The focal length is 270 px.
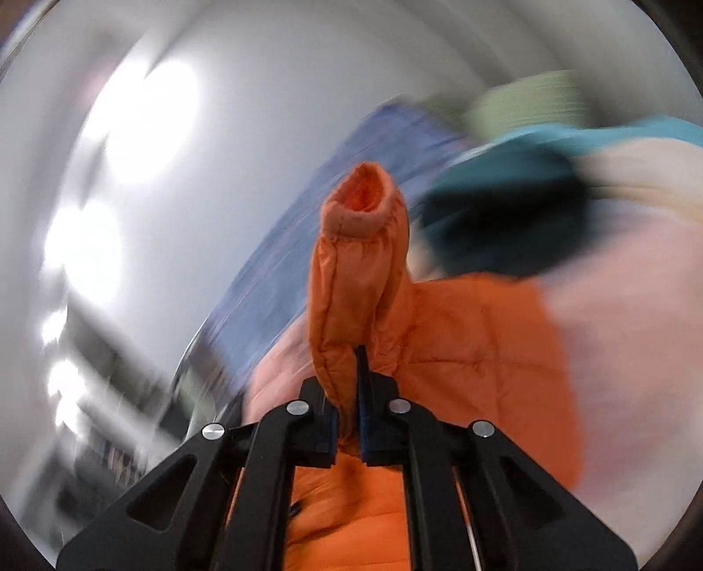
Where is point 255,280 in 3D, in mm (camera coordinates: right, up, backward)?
(-468, 48, -1257)

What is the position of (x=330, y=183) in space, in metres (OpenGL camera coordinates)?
(-0.103, 0.472, -1.145)

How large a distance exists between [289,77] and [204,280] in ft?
3.90

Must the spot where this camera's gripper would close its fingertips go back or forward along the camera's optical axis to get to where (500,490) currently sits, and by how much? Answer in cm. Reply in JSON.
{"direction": "back", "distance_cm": 8.5}

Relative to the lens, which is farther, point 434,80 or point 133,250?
point 133,250

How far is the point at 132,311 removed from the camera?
4.460ft

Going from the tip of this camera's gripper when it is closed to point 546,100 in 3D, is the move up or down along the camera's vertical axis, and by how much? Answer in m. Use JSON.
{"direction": "up", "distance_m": 0.554}

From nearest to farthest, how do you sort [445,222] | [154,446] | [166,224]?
[445,222] < [166,224] < [154,446]

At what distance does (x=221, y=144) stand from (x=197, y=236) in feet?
1.67

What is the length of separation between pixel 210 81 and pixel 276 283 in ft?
3.98

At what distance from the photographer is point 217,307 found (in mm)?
1342

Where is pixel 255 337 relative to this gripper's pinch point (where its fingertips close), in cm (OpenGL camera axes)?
(-47.4, -19.0, -111.5)

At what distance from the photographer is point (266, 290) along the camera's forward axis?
123.1 centimetres

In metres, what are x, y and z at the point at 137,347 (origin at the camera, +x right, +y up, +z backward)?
(-1.517, -0.402, -1.445)

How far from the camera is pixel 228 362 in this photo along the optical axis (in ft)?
4.26

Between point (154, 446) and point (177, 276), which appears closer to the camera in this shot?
point (177, 276)

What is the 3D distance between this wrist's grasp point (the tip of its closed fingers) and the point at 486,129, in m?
1.10

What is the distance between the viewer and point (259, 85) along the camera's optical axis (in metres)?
1.07

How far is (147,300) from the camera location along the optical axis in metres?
1.35

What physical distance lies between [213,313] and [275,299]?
442mm

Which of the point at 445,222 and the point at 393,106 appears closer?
the point at 445,222

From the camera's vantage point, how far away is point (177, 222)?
4.039 feet

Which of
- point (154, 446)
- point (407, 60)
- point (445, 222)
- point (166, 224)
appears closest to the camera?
point (445, 222)

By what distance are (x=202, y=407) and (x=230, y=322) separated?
0.64 meters

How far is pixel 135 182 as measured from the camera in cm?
110.9

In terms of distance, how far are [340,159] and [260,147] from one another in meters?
0.42

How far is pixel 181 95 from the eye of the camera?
99.9 cm
